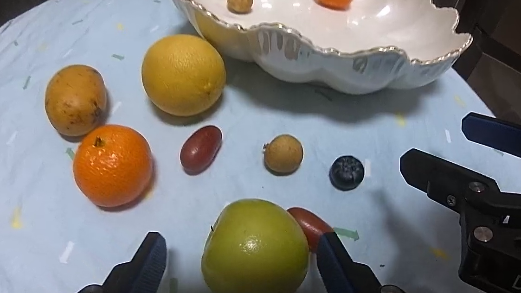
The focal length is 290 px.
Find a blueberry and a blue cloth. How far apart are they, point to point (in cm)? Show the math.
Blueberry: at (346, 173), depth ≈ 16.1 cm
Blue cloth: at (12, 243), depth ≈ 13.2 cm
Difference across the image ≈ 21.1 cm
Depth difference = 16.1 - 13.2 = 2.9 cm
Distance = √(difference across the image² + depth difference²) = √(21.1² + 2.9²) = 21.3 cm
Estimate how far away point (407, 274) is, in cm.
13.4
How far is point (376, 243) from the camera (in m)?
0.14
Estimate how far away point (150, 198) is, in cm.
15.9
